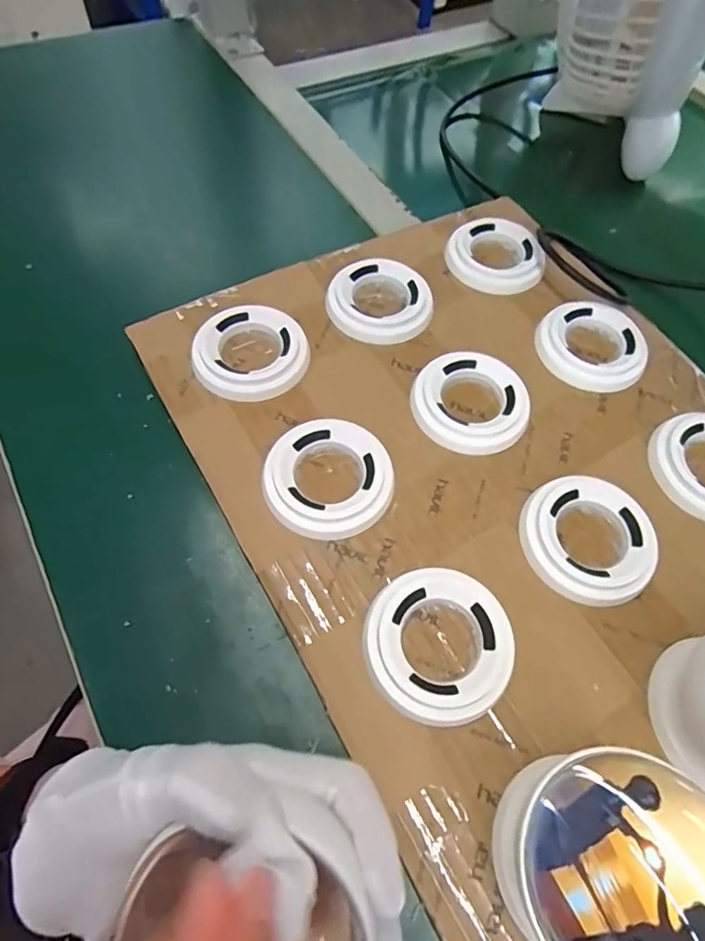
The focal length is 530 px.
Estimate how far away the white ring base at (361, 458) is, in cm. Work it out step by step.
Edges: (261, 479), (394, 479)
Real span ≈ 7.4 cm
Apparent span = 394 - 261 = 133 px
Distance from the camera = focal length * real span / apparent span = 530 * 7.4 / 133 = 29.5 cm
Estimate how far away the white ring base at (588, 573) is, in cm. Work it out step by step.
Edges: (519, 541), (658, 541)
Real span ≈ 7.5 cm
Apparent span = 658 - 519 = 139 px
Distance from the camera = focal length * real span / apparent span = 530 * 7.5 / 139 = 28.6 cm
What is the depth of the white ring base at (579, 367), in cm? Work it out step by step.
Edges: (535, 347), (647, 347)
Real span ≈ 7.5 cm
Apparent span = 647 - 535 = 112 px
Distance from the camera = focal length * real span / apparent span = 530 * 7.5 / 112 = 35.5 cm
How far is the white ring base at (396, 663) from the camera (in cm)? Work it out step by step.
Edges: (438, 567), (438, 726)
Real span ≈ 7.7 cm
Apparent span = 726 - 567 = 159 px
Distance from the camera = focal length * real span / apparent span = 530 * 7.7 / 159 = 25.7 cm
